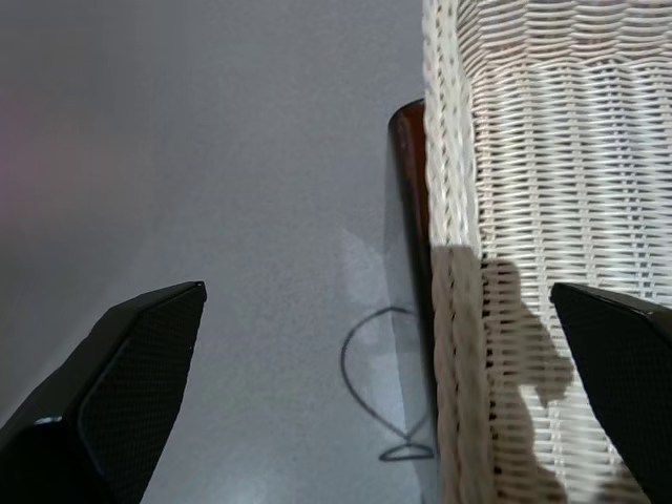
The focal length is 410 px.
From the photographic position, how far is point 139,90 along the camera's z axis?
33.26 inches

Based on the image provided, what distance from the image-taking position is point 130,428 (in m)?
0.074

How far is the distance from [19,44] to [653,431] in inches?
53.35

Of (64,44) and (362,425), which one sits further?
(64,44)

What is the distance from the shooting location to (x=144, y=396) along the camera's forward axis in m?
0.080

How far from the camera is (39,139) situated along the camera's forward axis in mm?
909

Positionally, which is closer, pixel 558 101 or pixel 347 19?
pixel 558 101

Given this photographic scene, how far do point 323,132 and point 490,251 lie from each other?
20.44 inches

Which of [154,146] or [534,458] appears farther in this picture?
[154,146]

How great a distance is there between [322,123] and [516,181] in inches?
20.06

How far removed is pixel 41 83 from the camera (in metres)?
0.948

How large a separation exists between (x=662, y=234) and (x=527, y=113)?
0.097 m

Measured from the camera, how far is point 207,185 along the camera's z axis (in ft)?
2.438

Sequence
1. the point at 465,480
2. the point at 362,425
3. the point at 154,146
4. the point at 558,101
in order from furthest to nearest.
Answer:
the point at 154,146 → the point at 362,425 → the point at 558,101 → the point at 465,480

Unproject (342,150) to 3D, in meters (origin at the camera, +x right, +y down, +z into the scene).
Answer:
(0.019, -0.171, 0.672)

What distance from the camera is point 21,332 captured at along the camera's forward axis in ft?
2.643

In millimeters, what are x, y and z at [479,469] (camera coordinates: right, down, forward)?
(60, 87, 165)

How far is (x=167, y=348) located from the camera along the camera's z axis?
89mm

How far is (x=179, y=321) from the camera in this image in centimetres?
9.5

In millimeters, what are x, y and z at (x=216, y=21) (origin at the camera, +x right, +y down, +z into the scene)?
(-228, -468, 816)

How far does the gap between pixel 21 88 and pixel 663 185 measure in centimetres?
123.1

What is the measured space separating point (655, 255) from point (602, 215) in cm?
3.3

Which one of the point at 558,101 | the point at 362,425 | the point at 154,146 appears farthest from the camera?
the point at 154,146
